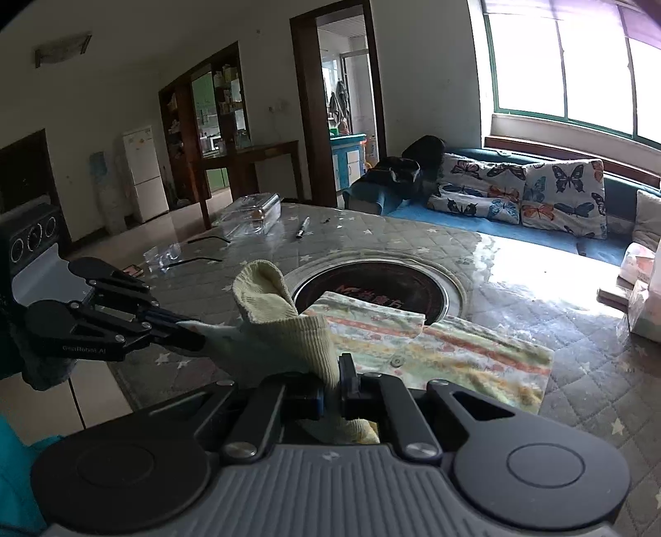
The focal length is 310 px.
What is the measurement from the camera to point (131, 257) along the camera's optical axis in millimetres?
3044

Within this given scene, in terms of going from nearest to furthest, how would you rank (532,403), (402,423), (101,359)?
1. (402,423)
2. (101,359)
3. (532,403)

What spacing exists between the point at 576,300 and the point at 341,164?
3456 mm

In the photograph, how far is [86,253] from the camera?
345.9 cm

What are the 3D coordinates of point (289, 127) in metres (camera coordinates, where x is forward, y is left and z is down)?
(2.781, 0.412, -1.595)

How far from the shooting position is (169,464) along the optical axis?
0.047 meters

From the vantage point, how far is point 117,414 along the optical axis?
0.293 m

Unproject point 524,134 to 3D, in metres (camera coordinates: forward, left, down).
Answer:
(2.010, -1.662, -1.296)

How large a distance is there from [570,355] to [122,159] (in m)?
5.412

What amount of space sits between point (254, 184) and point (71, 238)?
3.201 meters

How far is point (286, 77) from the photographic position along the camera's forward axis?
249.6 centimetres

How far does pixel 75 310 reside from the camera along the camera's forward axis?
0.175 meters

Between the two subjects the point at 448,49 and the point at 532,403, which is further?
the point at 448,49

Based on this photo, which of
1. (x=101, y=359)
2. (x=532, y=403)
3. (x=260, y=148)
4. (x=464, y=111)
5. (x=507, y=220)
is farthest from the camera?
(x=260, y=148)

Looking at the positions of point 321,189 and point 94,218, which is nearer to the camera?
point 321,189

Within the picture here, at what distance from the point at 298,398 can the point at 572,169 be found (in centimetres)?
206.8

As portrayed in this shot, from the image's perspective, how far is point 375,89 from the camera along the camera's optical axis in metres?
2.095

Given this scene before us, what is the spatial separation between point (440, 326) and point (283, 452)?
0.358 metres

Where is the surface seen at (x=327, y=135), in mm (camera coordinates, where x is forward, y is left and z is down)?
(2822, 26, -1512)

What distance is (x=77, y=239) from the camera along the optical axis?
11.802 ft

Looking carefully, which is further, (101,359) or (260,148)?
(260,148)

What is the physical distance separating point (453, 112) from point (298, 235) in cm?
187.5

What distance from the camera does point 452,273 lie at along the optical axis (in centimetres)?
50.3
